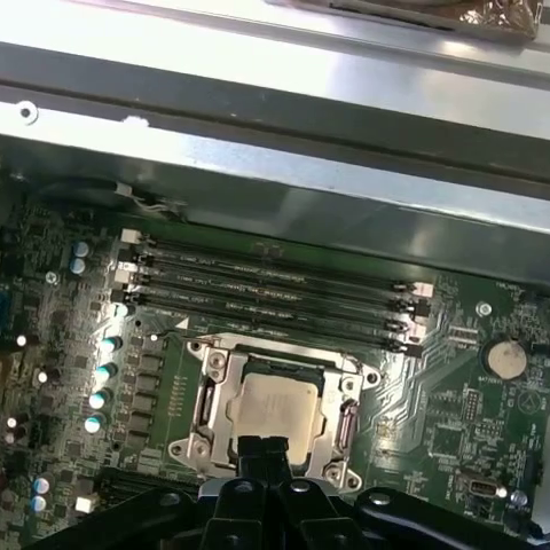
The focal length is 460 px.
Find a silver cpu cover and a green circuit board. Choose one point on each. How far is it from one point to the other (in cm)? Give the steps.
Silver cpu cover: at (311, 407), depth ≈ 23.1 cm
Green circuit board: at (446, 426), depth ≈ 23.8 cm
Offset in the image plane ≈ 7.4 cm
Depth offset = 23.8 − 23.1 = 0.7 cm
Straight-line distance = √(offset in the image plane² + depth offset²) = √(7.4² + 0.7²) = 7.4 cm
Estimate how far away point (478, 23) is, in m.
0.259
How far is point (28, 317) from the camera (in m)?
0.241
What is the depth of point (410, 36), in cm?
26.8
